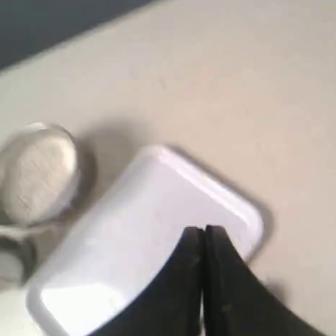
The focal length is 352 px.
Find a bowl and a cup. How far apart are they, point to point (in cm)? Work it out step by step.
Bowl: at (31, 175), depth ≈ 47.5 cm
Cup: at (4, 258), depth ≈ 40.9 cm
Offset across the image ≈ 9.3 cm
Depth offset = 47.5 − 40.9 = 6.6 cm
Straight-line distance = √(offset across the image² + depth offset²) = √(9.3² + 6.6²) = 11.4 cm
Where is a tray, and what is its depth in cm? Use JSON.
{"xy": [140, 230], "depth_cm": 43.5}
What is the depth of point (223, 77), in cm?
49.6
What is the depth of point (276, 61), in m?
0.477
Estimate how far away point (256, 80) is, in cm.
47.5
